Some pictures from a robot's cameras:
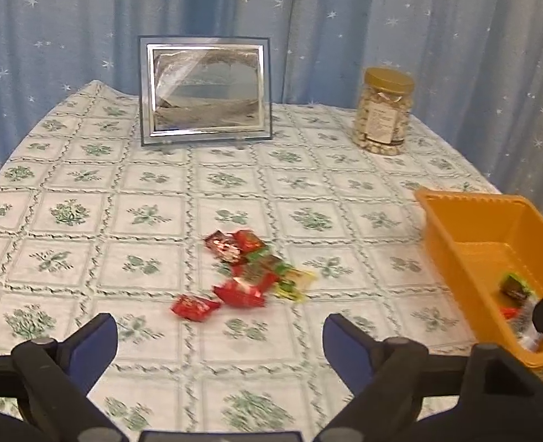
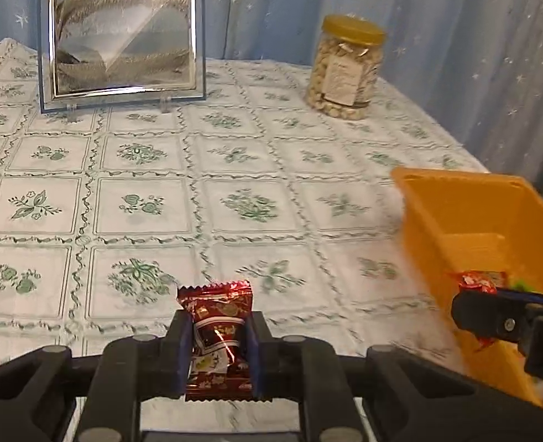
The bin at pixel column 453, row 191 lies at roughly 394mm from the camera.
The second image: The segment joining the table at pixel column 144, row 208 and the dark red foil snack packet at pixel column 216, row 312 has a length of 230mm.
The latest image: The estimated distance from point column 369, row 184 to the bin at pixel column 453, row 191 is 101mm.
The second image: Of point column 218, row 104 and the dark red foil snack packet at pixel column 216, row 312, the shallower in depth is the dark red foil snack packet at pixel column 216, row 312.
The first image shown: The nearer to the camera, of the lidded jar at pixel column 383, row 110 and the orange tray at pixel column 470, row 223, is the orange tray.
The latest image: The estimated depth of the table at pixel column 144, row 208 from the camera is 356mm.
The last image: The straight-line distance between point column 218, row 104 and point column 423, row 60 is 641mm.
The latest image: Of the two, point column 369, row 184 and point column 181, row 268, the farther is point column 369, row 184.
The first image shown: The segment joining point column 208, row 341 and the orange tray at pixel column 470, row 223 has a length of 380mm.
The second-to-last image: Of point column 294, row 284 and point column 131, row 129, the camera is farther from point column 131, row 129.
